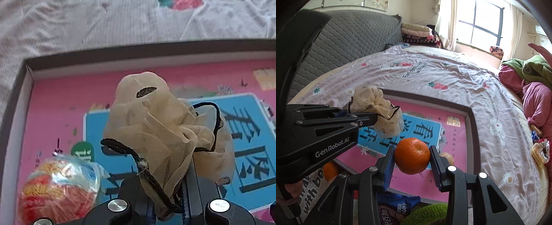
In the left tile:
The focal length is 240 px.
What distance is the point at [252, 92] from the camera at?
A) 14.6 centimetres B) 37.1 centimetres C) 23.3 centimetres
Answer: C
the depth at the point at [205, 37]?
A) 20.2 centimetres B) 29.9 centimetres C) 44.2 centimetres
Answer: B
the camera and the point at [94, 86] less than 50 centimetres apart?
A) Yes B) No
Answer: A
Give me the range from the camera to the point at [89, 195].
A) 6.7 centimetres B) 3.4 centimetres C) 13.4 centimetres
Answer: C
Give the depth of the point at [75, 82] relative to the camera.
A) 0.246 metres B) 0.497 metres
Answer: A
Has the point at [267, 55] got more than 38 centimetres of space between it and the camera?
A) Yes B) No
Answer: B
